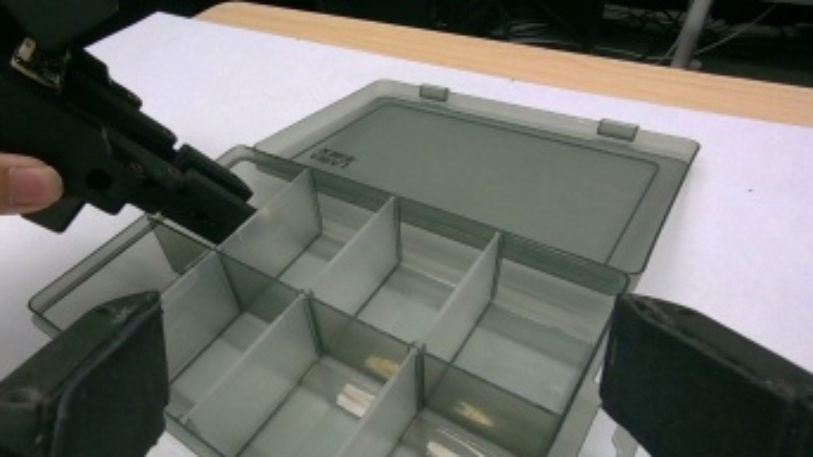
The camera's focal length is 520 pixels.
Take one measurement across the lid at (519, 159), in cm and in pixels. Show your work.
True size ≈ 20.4 cm
Edge pixels: (341, 100), (667, 209)
Size in the image = sqrt((667 - 341)^2 + (209 - 100)^2) = 344 px
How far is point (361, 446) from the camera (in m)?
0.16
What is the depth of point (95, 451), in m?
0.07
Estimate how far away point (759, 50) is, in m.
1.50
